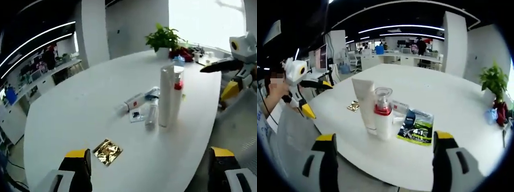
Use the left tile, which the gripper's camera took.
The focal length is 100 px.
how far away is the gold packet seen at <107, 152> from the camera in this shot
That's 0.244 meters.
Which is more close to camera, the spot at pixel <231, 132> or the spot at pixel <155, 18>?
The spot at pixel <231, 132>.
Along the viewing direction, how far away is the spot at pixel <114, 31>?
About 2.743 meters from the camera.
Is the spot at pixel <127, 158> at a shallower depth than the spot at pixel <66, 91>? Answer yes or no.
Yes
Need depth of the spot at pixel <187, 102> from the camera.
Around 0.361 meters.
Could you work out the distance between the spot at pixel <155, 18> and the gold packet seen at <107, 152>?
Estimated: 2.684 meters.
